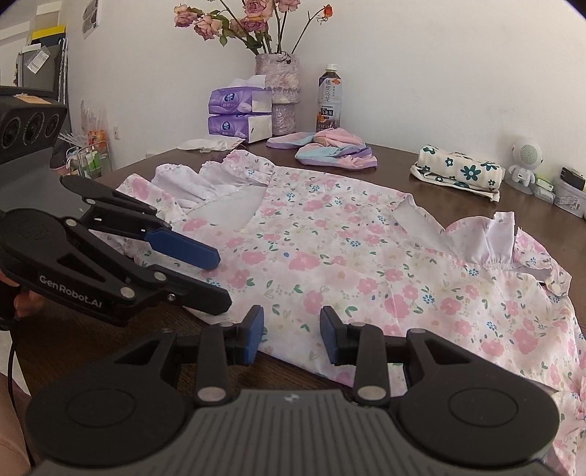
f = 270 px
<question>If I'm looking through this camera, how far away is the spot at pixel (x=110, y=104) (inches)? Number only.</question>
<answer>50</answer>
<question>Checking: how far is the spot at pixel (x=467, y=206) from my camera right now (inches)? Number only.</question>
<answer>14</answer>
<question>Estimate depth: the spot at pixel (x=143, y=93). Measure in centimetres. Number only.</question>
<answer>107</answer>
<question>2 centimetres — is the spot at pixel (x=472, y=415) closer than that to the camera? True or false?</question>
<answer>false</answer>
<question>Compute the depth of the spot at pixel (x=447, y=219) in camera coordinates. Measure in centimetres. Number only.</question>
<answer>31</answer>
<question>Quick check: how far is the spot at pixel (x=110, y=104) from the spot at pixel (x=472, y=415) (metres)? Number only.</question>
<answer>1.97</answer>
